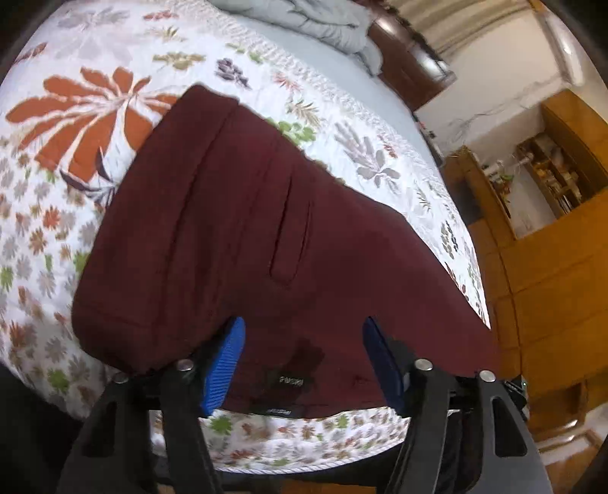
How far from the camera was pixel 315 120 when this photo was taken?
33.2 cm

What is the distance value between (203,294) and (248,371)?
0.053 meters

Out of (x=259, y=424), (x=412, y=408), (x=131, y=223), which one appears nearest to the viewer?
(x=412, y=408)

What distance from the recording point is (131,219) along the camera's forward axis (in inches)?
3.93

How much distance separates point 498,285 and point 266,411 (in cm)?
172.2

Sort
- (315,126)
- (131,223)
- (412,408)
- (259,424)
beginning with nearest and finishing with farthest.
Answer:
(412,408)
(131,223)
(259,424)
(315,126)

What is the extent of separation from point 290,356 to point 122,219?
0.428 ft

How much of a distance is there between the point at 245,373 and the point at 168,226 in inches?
3.74

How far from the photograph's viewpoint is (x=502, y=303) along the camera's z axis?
1.117 metres

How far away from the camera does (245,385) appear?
4.79 inches

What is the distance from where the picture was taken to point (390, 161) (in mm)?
449

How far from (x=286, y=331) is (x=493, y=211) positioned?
2044 mm

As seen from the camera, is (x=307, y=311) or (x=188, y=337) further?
(x=307, y=311)

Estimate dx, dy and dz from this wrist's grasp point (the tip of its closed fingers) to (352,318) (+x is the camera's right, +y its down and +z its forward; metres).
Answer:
(0.040, 0.013, 0.054)

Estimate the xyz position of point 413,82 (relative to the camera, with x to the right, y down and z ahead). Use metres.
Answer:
(0.902, -1.454, 1.356)

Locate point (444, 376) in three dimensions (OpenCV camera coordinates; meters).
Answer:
(0.047, 0.039, 0.061)

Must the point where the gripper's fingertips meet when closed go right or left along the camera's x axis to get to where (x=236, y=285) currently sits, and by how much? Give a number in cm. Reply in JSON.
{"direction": "left", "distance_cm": 3.9}

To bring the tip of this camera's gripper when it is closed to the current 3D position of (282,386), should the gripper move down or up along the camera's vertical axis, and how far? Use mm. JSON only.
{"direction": "down", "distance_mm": 46}

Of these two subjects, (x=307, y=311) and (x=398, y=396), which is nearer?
(x=398, y=396)

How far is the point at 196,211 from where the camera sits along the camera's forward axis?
0.407 feet

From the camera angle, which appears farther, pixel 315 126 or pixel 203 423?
pixel 315 126

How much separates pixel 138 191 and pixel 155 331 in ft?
0.253

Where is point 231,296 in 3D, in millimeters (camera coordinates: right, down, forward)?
(-41, 21, 129)

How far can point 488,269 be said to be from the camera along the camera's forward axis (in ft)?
4.258

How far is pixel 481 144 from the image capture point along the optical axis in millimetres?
1762

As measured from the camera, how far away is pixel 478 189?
1.593m

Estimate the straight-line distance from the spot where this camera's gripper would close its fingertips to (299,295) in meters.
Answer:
0.031
